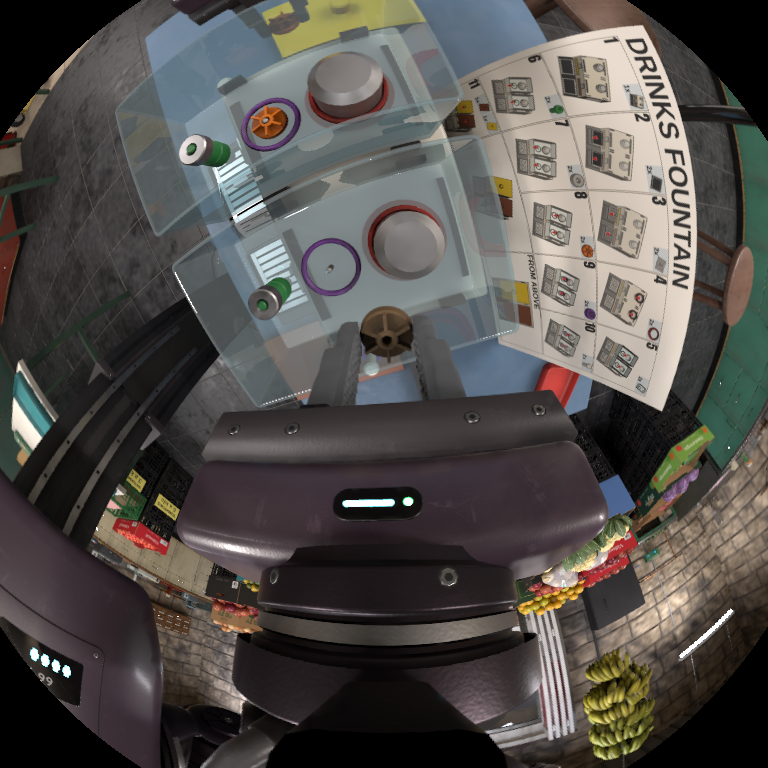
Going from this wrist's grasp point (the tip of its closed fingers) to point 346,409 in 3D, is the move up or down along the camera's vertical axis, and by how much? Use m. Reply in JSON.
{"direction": "down", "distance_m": 0.038}

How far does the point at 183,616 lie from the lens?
8.166 ft

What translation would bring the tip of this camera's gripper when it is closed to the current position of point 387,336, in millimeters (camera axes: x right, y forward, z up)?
(0, 4, -1)

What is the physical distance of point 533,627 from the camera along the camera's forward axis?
182.8cm

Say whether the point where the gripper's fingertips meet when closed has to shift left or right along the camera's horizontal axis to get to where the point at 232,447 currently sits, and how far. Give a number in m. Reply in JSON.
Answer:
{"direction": "left", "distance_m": 0.046}

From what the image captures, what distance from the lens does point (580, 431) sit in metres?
1.356

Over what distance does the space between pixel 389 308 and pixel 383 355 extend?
0.099 feet

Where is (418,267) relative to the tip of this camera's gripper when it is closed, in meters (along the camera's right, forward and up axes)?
(0.025, 0.035, 0.059)

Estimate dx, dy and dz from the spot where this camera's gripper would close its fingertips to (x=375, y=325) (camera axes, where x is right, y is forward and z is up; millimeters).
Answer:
(-7, -6, 3)

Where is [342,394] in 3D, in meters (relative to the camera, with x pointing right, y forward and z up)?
(-0.016, 0.105, -0.004)

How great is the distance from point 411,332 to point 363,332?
28 millimetres

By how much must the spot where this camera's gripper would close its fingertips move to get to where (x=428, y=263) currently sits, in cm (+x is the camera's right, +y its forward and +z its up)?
(3.2, 3.3, 6.2)

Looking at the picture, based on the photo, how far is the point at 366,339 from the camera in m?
0.160

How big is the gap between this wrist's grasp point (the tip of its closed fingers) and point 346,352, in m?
0.040

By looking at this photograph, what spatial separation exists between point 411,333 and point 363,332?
0.028 metres

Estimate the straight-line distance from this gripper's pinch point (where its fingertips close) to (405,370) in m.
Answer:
0.333

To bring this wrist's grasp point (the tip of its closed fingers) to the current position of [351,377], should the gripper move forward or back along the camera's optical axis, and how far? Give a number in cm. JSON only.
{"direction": "back", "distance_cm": 3.8}

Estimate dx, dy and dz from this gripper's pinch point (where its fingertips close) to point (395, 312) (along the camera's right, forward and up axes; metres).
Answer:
(0.005, -0.011, 0.010)

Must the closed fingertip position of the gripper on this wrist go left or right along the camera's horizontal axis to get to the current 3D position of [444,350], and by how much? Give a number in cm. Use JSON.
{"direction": "right", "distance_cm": 2.6}

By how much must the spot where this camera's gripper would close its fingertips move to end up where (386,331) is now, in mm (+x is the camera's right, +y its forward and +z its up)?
(0, -11, -1)
